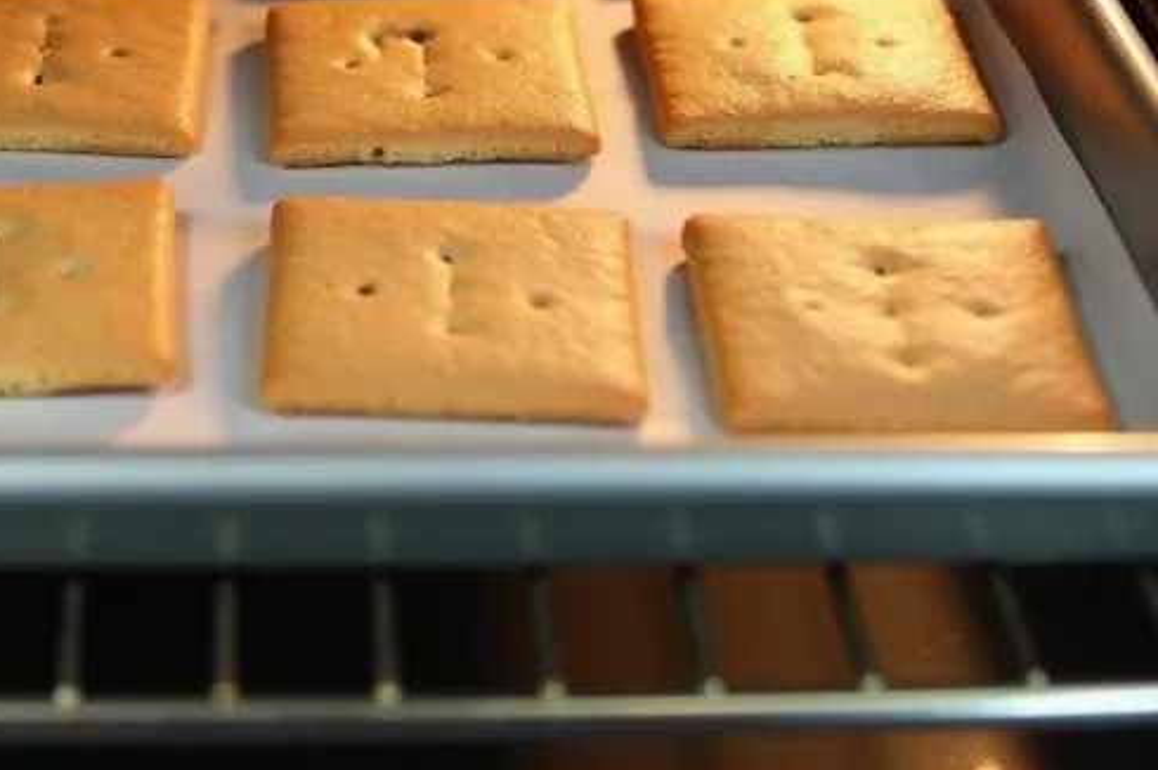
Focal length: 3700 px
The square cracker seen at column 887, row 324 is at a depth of 61.8 centimetres.
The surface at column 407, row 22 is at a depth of 70.4 centimetres.
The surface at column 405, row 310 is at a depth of 62.4 centimetres.
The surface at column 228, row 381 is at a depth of 62.4 centimetres.
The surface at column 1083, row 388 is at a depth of 60.5 centimetres.
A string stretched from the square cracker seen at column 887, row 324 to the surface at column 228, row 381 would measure 11.1 centimetres.
